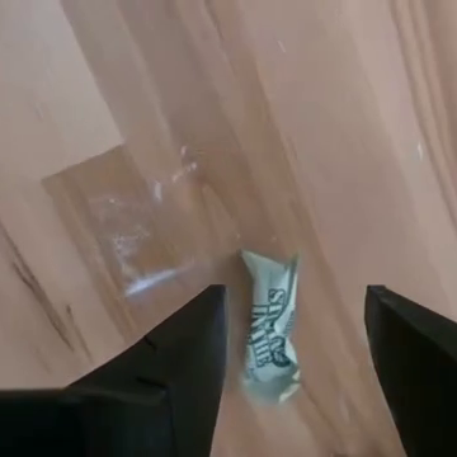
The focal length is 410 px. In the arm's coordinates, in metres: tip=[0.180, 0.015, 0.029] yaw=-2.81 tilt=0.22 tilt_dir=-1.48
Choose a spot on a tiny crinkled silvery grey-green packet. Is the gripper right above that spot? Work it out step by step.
Tiny crinkled silvery grey-green packet: pixel (272, 363)
Where the gripper would land: (286, 264)
Gap right in the image ≈ -0.005 m
Gap up in the image ≈ -0.036 m
Image right, in the arm's axes = (cos(yaw), sin(yaw)) = (cos(-2.81), sin(-2.81)) = (-0.946, -0.326)
Image up, in the arm's axes = (-sin(yaw), cos(yaw)) = (0.326, -0.946)
Move = gap right × image right + gap up × image up = -0.005 × (-0.946, -0.326) + (-0.036) × (0.326, -0.946) = (-0.007, 0.036) m
Goal = tip + move = (0.180, 0.015) + (-0.007, 0.036) = (0.173, 0.051) m
Length of the move = √((-0.007)² + 0.036²) = 0.037 m
Lined up (within 0.02 m)? 0.037 ≥ 0.02, so no
